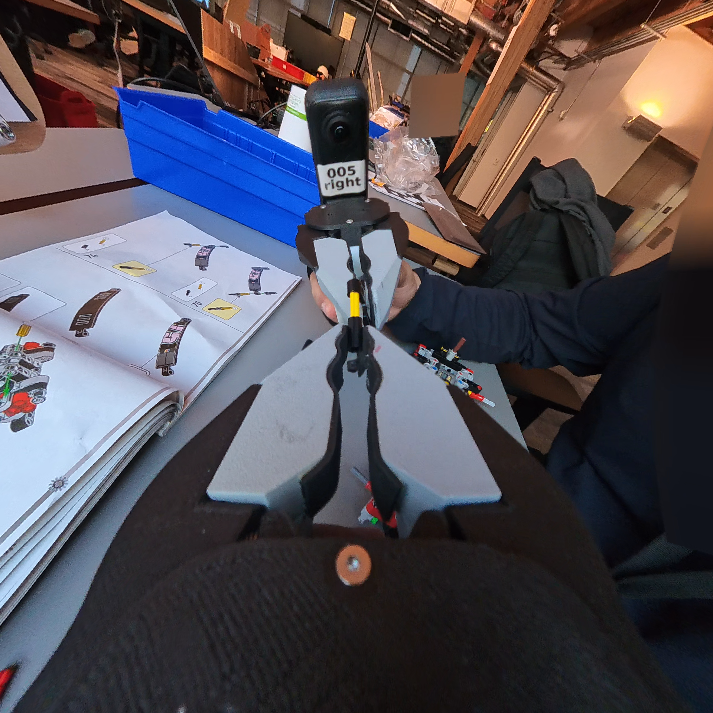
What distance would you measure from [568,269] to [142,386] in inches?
52.63

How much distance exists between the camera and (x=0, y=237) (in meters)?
0.26

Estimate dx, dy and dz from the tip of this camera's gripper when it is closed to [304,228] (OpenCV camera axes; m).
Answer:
(-0.043, -0.092, 0.098)

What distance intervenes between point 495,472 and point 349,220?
22.6 centimetres

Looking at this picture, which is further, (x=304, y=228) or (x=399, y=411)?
(x=304, y=228)

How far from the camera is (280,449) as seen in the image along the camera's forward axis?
74 mm

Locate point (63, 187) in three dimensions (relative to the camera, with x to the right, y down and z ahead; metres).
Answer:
(-0.348, -0.201, 0.356)

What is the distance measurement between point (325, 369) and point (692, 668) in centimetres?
31.0

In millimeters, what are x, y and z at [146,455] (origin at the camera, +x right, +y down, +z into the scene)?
(-128, 61, 183)

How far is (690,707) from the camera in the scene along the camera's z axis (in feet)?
0.62

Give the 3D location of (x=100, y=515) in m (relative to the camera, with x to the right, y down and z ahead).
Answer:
(-0.133, 0.082, 0.155)

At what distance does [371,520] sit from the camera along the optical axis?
0.666 feet

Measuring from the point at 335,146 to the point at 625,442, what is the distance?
36.4cm

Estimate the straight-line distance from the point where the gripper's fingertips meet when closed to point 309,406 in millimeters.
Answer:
73

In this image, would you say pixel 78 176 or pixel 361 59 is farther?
pixel 361 59

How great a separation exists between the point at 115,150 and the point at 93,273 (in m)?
0.38

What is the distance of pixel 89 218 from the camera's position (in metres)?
0.33

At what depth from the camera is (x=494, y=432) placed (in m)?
0.08

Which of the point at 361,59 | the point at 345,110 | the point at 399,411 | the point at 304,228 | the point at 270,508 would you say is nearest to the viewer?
the point at 270,508

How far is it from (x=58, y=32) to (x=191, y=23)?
174.94 inches

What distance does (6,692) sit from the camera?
4.32 inches

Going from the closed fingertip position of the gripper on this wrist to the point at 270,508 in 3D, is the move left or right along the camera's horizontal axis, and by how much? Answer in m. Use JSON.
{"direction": "left", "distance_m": 0.018}

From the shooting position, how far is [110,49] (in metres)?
3.53

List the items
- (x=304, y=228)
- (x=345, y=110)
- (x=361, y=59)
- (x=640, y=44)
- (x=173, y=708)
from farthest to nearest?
1. (x=640, y=44)
2. (x=361, y=59)
3. (x=304, y=228)
4. (x=345, y=110)
5. (x=173, y=708)

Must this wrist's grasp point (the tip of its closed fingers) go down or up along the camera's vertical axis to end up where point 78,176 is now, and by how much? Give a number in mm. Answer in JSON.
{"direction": "up", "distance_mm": 217}

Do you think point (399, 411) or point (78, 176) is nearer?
point (399, 411)

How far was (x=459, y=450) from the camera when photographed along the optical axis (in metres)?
0.07
